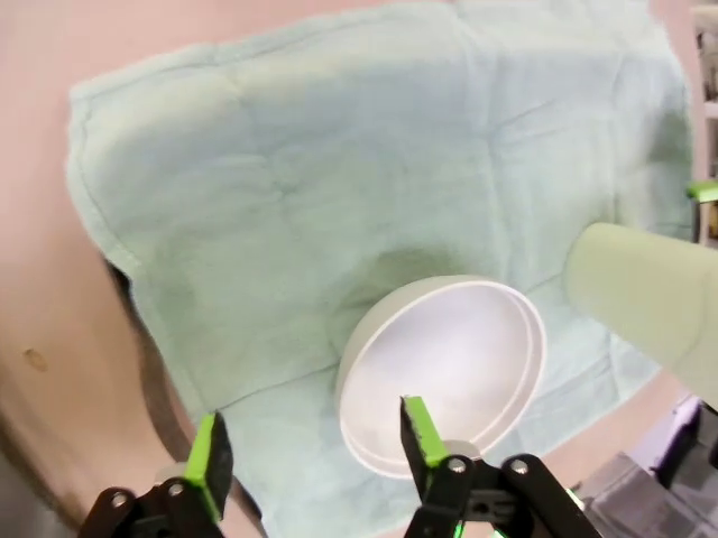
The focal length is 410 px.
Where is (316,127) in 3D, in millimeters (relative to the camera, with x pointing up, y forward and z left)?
(66, 170, 14)

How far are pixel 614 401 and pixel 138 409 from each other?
37.7cm

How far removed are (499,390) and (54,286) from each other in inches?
9.49

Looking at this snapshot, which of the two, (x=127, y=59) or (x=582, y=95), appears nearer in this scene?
(x=127, y=59)

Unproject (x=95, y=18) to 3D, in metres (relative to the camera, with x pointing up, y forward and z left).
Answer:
(0.123, 0.138, 0.120)

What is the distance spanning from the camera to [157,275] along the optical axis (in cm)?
16.4

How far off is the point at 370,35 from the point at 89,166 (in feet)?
0.449

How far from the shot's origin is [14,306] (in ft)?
0.548

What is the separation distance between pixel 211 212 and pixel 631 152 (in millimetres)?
282

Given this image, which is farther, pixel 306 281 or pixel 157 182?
pixel 306 281

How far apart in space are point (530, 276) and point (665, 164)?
0.535ft

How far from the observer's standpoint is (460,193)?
21.0 centimetres

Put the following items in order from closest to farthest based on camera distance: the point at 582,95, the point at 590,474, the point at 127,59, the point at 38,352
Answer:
the point at 127,59 < the point at 38,352 < the point at 582,95 < the point at 590,474

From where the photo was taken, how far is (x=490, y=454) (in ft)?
0.917

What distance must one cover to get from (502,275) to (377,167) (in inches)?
4.13

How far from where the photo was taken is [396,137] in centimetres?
18.5

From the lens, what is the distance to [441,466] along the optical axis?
97 mm

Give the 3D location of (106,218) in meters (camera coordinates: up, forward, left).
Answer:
(0.025, 0.146, 0.101)

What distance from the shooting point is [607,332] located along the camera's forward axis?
289 mm

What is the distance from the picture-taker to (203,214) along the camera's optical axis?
17.0 cm

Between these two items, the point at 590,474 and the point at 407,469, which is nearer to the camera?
the point at 407,469

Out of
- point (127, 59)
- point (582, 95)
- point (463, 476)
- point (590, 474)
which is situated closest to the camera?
point (463, 476)

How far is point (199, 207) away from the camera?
0.550 feet
